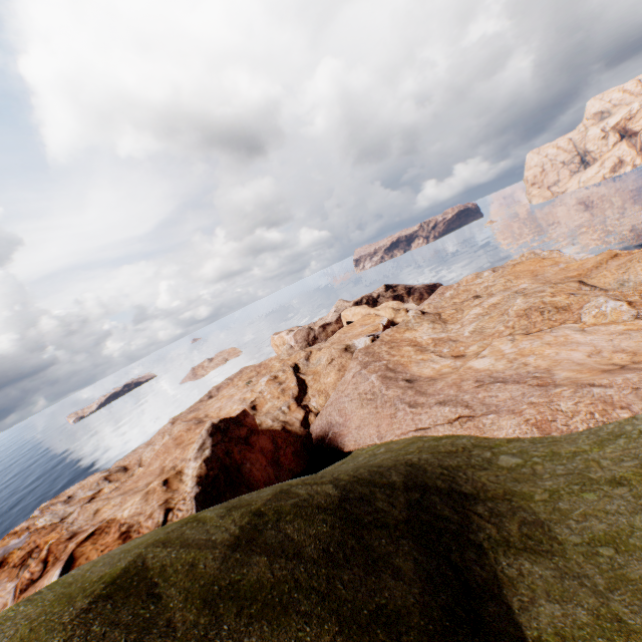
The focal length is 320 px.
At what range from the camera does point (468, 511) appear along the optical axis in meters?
11.9

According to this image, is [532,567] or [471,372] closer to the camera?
[532,567]

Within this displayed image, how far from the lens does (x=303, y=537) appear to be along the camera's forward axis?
9.34 meters

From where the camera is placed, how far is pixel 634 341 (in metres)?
23.0

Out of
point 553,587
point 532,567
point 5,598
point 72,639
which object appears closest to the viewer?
point 72,639

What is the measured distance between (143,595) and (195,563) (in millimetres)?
1176

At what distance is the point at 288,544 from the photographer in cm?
901

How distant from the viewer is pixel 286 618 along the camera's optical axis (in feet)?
23.1

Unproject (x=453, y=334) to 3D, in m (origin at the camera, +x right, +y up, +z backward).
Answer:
(16.60, -1.69, -40.09)

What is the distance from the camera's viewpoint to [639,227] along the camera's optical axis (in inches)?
3012

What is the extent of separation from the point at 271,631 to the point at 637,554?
10.5 meters

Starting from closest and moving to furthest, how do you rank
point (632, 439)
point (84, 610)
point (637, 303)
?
point (84, 610), point (632, 439), point (637, 303)

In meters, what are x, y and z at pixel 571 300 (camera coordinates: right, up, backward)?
(24.06, 1.98, -30.86)

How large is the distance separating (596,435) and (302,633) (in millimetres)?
17527

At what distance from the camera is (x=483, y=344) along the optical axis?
33.7m

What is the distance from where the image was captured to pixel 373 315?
70.9 meters

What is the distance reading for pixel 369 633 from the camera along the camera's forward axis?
6938 mm

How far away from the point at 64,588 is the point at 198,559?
3.24m

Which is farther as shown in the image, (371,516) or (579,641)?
(371,516)

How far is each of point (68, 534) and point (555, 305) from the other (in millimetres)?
41883

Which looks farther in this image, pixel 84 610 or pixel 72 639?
pixel 84 610

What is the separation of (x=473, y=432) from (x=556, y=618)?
48.0 ft

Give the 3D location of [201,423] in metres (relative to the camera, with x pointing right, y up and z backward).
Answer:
(-16.12, -13.82, -43.16)
